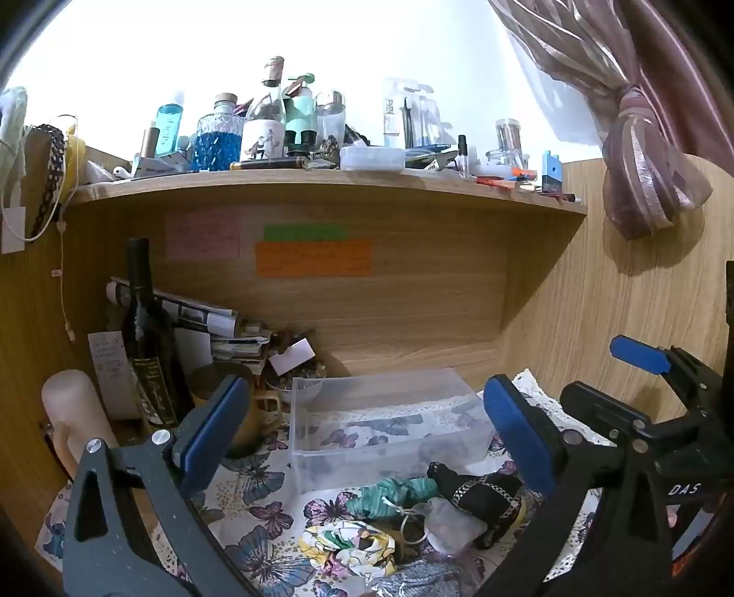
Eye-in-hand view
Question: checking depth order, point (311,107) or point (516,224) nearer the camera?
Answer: point (311,107)

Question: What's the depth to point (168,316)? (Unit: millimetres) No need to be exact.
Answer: around 273 millimetres

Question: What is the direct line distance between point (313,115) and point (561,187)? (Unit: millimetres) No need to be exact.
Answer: around 433 millimetres

